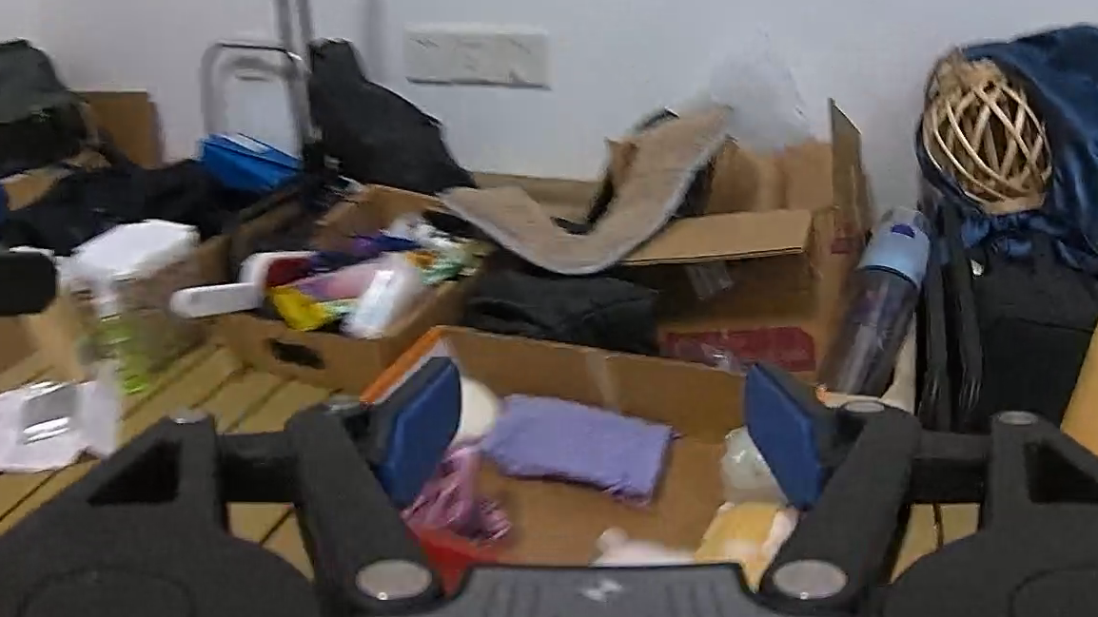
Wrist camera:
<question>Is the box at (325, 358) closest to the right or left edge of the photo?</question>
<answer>left</answer>
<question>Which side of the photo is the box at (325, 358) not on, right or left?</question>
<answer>right</answer>
